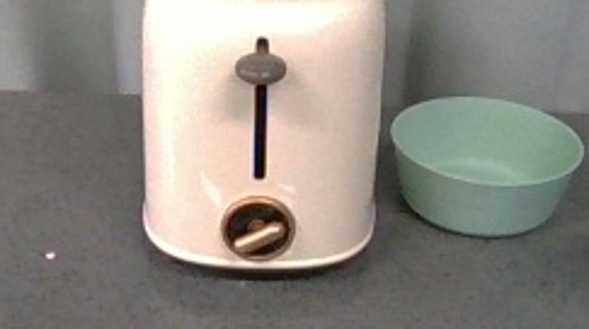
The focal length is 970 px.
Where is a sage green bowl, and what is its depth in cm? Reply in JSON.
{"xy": [483, 163], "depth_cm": 67.0}
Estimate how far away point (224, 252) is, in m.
0.533
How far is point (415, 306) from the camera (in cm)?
53.9
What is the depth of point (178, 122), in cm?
50.3
